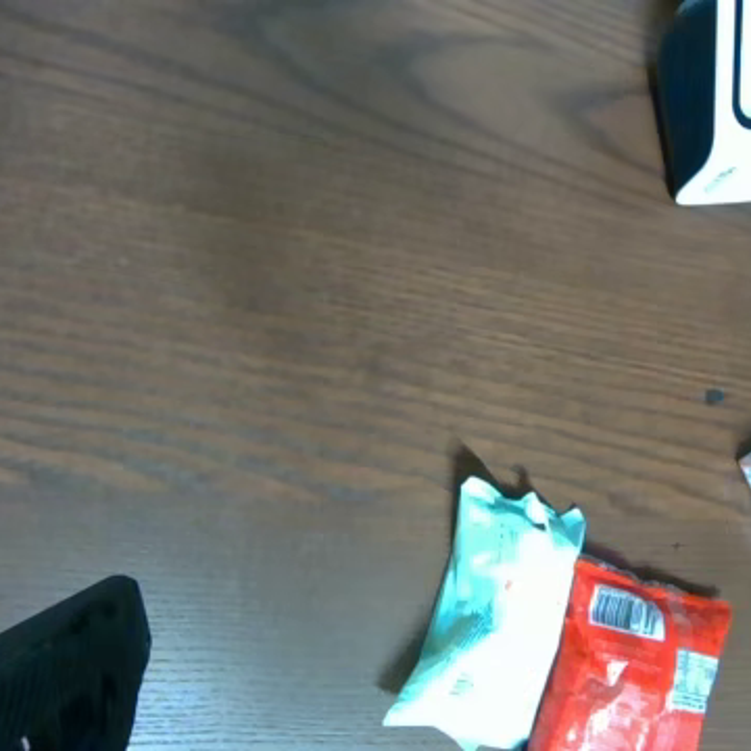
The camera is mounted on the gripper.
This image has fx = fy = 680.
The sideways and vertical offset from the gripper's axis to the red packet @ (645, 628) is 10 cm right and 21 cm down.
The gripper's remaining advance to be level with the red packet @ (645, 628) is 20 cm.
